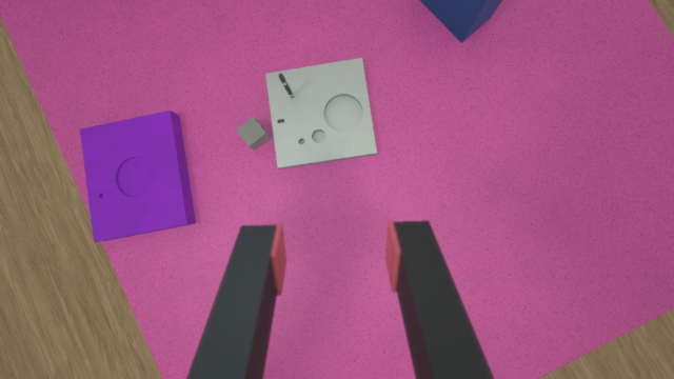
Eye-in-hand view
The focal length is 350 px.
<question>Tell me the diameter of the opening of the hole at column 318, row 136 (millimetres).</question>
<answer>18mm</answer>
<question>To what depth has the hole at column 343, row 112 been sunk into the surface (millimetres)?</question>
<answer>10mm</answer>
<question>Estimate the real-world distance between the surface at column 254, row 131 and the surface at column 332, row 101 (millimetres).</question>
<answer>112mm</answer>
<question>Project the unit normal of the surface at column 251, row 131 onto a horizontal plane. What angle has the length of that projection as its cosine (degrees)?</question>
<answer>90 deg</answer>
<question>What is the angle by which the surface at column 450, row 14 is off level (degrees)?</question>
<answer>90 deg</answer>
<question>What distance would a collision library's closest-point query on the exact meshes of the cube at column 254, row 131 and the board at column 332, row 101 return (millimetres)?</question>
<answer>6mm</answer>
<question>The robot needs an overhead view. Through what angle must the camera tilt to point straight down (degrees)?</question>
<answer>6 deg</answer>
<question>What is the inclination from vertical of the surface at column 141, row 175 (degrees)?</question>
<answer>90 deg</answer>
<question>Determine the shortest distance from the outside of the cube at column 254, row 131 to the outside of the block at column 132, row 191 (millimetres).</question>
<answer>84mm</answer>
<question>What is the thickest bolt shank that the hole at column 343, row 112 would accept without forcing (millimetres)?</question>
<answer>52mm</answer>
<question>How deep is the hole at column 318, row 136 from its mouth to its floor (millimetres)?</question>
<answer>11mm</answer>
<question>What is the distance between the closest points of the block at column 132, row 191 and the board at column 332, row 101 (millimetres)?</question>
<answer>125mm</answer>
